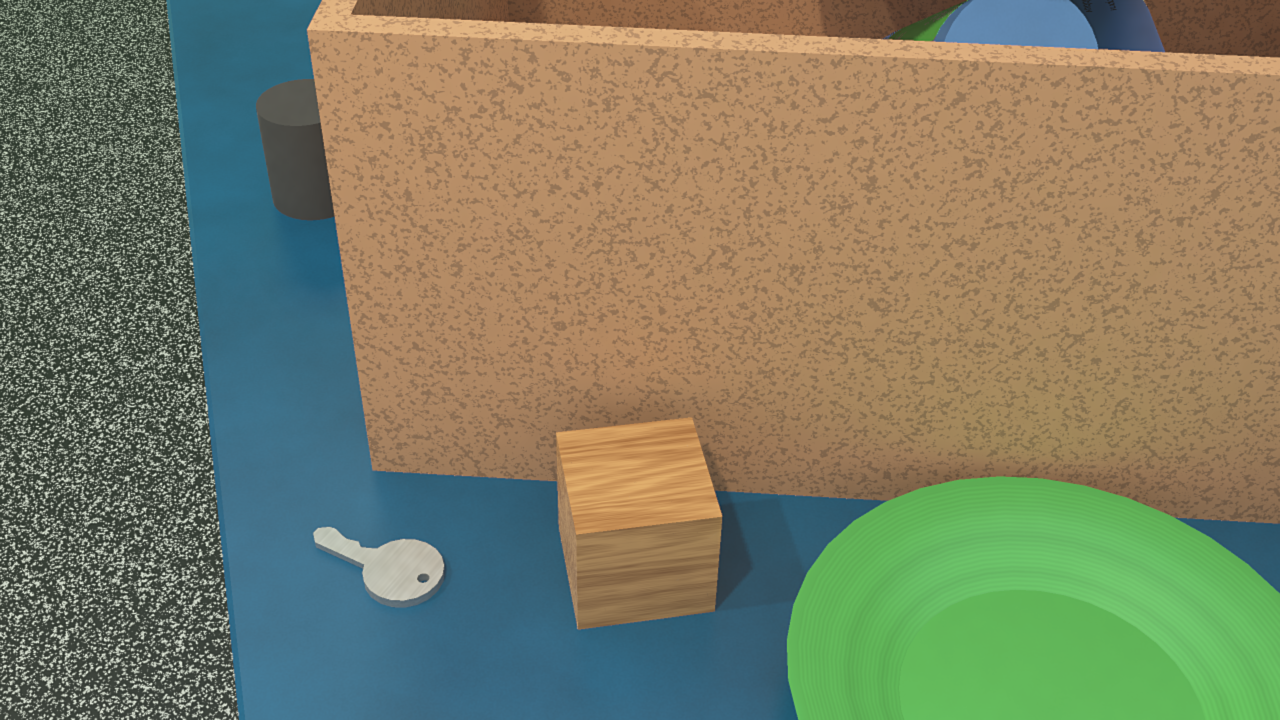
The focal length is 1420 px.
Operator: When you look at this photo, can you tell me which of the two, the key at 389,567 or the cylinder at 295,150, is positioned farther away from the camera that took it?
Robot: The cylinder
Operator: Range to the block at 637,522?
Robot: Roughly 42.3 cm
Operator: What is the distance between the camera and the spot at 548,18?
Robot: Roughly 70.1 cm
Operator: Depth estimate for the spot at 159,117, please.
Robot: Roughly 201.8 cm
